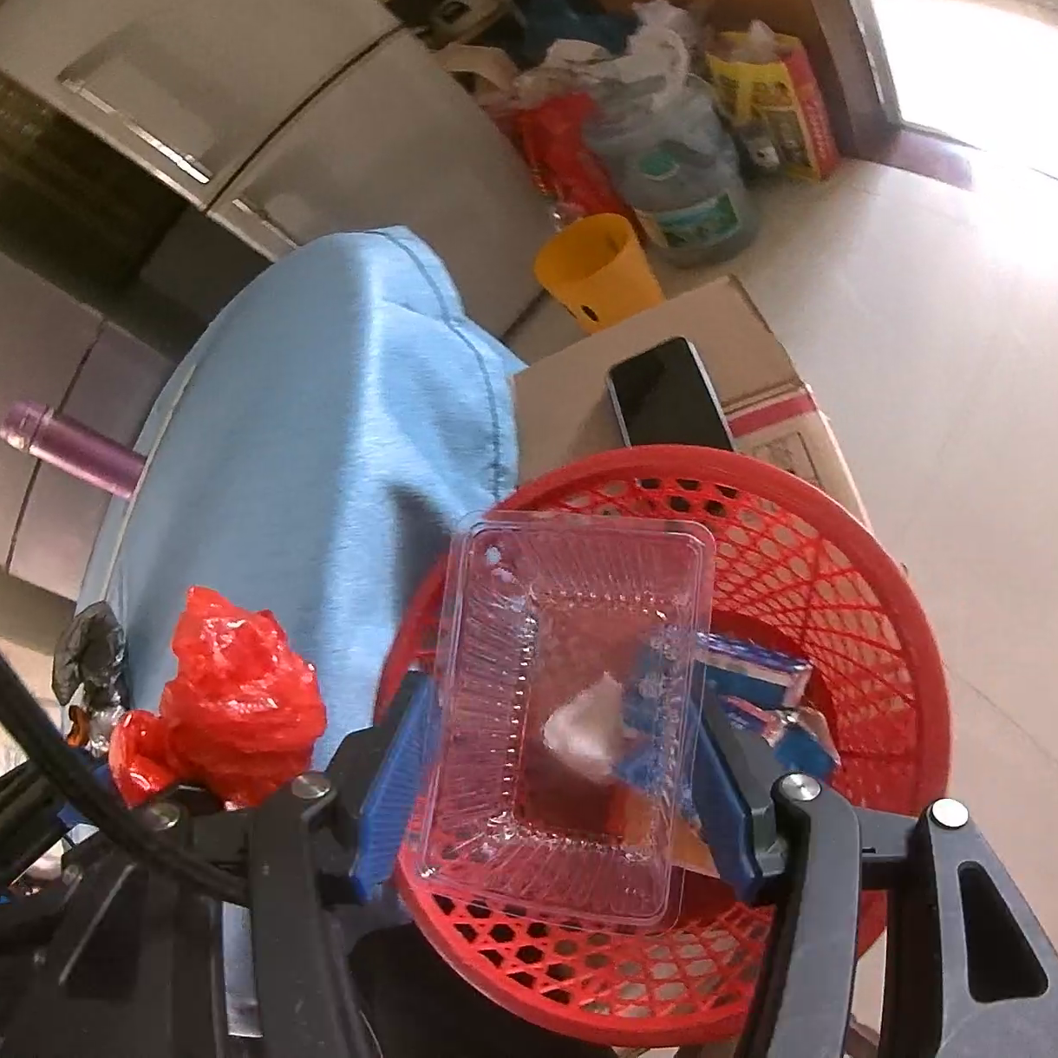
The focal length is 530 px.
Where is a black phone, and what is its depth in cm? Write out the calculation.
Pixel: (670, 395)
Edges: (617, 426), (715, 389)
Apparent size = sqrt((715 - 617)^2 + (426 - 389)^2) = 105 px
Real size: about 7.4 cm
Distance from the camera = focal length * real size / apparent size = 530 * 7.4 / 105 = 37.4 cm
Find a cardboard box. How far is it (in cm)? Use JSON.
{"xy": [783, 417], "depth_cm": 31.8}
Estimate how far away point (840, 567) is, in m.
0.168
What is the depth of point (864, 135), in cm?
76.8
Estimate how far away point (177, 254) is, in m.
1.067
